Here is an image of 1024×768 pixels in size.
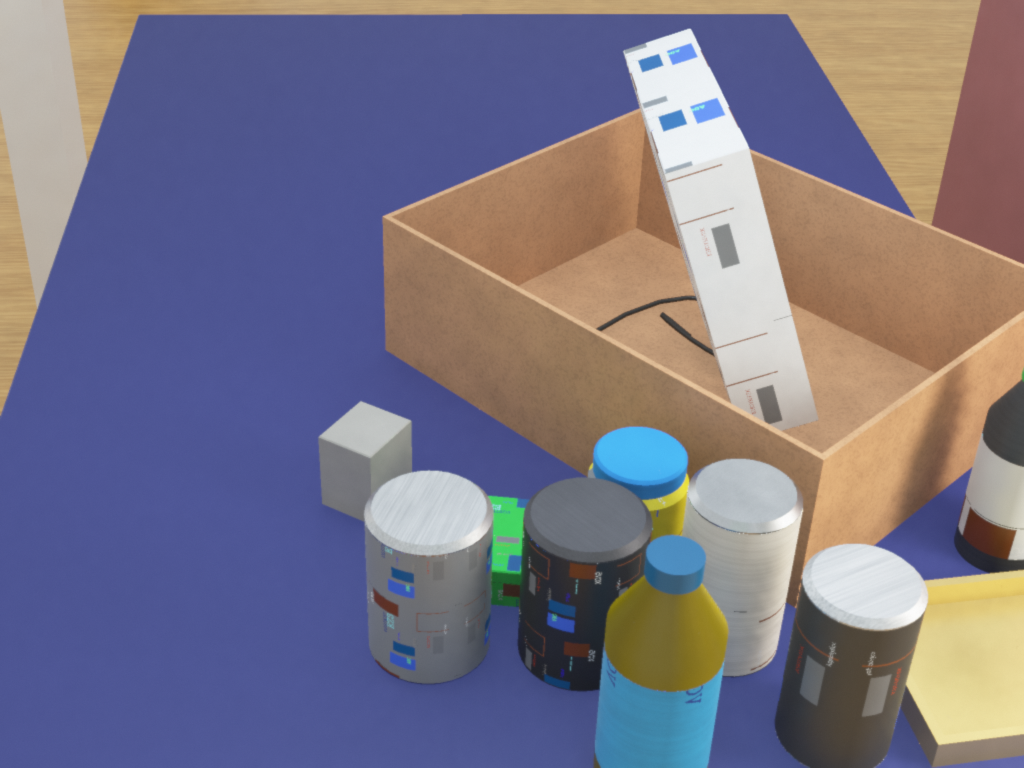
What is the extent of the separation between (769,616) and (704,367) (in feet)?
1.08

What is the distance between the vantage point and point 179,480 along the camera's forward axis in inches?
40.38

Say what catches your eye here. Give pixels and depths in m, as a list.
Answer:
- bottle [661,664]: 0.739 m

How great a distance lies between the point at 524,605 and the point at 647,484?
10.4 cm

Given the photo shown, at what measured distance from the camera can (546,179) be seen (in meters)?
1.21

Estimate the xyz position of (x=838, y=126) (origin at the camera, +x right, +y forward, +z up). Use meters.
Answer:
(0.341, 1.534, 0.269)

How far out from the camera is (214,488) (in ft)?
3.35

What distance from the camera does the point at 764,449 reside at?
0.90 meters

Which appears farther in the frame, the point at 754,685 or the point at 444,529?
the point at 754,685

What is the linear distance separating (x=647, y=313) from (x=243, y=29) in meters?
0.73

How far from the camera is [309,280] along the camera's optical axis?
1250 millimetres

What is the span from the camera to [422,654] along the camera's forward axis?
856 millimetres

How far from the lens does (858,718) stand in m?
0.80

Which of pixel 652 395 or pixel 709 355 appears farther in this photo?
pixel 709 355

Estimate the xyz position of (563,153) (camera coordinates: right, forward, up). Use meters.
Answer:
(0.043, 1.213, 0.190)

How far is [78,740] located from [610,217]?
0.67 metres

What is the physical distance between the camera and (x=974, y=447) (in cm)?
105.1

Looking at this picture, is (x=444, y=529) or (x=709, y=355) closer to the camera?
(x=444, y=529)
